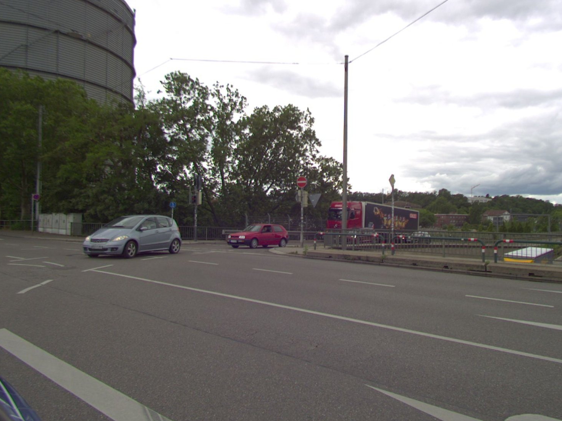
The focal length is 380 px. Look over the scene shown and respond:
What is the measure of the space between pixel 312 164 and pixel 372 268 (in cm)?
2869

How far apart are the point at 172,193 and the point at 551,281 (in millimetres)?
30203

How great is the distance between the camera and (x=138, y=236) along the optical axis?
1430cm

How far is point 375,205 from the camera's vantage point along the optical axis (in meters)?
37.6

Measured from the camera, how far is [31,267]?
1093 cm

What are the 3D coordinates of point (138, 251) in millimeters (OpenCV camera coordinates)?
(-5115, 1437, 14145)

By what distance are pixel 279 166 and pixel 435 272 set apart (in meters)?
25.6

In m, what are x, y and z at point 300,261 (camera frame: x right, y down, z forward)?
(0.71, 1.75, 13.34)

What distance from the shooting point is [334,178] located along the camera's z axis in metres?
42.5

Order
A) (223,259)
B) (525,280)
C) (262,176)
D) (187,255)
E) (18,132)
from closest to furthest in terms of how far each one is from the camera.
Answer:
(525,280), (223,259), (187,255), (18,132), (262,176)

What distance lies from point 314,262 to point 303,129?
27.9 m

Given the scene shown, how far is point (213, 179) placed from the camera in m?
35.1

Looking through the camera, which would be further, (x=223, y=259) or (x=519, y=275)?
(x=223, y=259)

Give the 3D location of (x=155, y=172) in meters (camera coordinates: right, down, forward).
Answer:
(-12.13, -3.55, 37.91)

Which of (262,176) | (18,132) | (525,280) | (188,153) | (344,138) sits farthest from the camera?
(262,176)

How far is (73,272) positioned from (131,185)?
67.3ft

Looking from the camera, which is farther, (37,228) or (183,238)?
(37,228)

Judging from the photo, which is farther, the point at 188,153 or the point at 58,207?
the point at 58,207

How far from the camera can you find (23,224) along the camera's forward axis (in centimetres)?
3634

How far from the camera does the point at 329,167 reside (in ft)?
137

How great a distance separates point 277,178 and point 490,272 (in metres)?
28.1

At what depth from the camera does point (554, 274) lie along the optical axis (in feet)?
31.8

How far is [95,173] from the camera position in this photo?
99.4 feet
